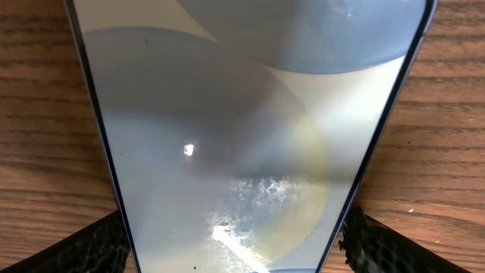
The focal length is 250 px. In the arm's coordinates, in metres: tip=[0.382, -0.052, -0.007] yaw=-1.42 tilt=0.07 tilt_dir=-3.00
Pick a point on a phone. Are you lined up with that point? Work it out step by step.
Phone: pixel (245, 88)
Going straight down, the gripper lands at: (240, 224)
Error right in the picture ≈ 0.000 m
Error up in the picture ≈ 0.056 m
Picture right, in the arm's axes = (cos(yaw), sin(yaw)) = (cos(-1.42), sin(-1.42)) = (0.150, -0.989)
Picture up, in the arm's axes = (-sin(yaw), cos(yaw)) = (0.989, 0.150)
Move = error right × picture right + error up × picture up = 0.000 × (0.150, -0.989) + 0.056 × (0.989, 0.150) = (0.055, 0.008) m
New position = tip + move = (0.382, -0.052) + (0.055, 0.008) = (0.437, -0.044) m
Distance to move = √(0.055² + 0.008²) = 0.056 m
Lined up (within 0.02 m)? 0.056 ≥ 0.02, so no
